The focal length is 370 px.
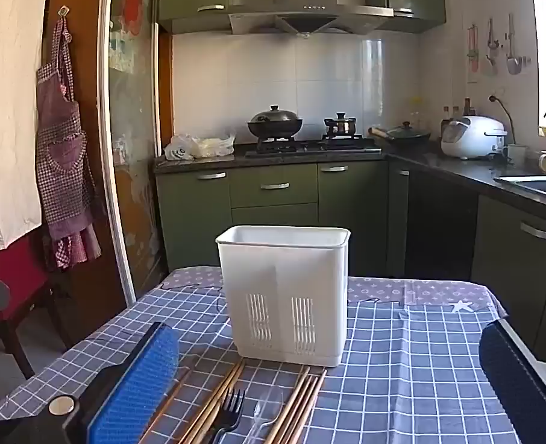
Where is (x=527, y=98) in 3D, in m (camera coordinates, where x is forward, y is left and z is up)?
(1.416, -1.207, 0.615)

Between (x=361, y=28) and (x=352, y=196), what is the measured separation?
1.137m

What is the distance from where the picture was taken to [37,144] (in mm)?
1241

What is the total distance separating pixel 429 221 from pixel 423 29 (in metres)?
1.528

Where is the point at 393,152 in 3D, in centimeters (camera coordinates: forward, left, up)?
(194.1, -65.7, 38.6)

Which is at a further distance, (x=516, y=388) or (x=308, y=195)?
(x=308, y=195)

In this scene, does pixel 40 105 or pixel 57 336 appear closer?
pixel 40 105

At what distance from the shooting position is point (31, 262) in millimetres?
1351

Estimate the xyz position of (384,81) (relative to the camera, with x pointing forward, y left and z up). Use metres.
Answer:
(2.370, -0.755, 0.981)

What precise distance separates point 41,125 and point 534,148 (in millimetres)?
2167

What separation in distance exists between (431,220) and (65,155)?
5.025 feet

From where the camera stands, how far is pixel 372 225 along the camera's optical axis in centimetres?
207.0

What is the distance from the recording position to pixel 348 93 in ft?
7.806

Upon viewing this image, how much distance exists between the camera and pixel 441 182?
4.466 feet

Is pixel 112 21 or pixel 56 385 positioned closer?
pixel 56 385

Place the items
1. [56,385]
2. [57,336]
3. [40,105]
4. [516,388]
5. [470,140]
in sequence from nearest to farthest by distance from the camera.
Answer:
[516,388] < [56,385] < [40,105] < [470,140] < [57,336]

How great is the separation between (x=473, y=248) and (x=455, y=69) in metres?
1.352

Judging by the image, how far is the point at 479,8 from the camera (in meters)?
1.638

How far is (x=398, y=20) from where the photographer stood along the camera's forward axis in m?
1.981

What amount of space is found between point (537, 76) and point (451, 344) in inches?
62.07

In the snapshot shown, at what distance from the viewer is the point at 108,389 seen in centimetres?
7.7

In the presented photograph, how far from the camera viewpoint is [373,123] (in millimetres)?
2430

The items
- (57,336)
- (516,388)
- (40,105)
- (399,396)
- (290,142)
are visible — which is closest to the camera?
(516,388)
